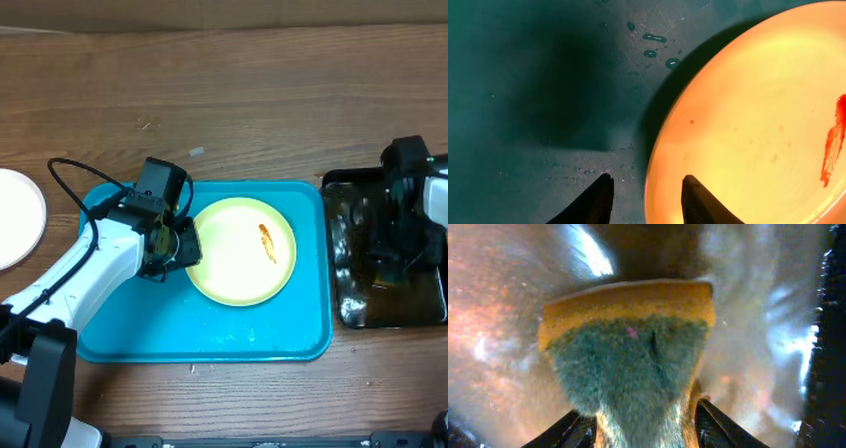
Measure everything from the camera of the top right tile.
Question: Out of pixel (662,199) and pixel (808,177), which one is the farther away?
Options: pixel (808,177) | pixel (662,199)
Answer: pixel (808,177)

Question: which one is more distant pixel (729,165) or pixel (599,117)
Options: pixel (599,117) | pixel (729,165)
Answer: pixel (729,165)

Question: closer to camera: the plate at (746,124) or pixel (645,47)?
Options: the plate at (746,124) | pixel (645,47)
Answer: pixel (645,47)

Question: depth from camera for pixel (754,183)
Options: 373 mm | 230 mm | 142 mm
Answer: 142 mm

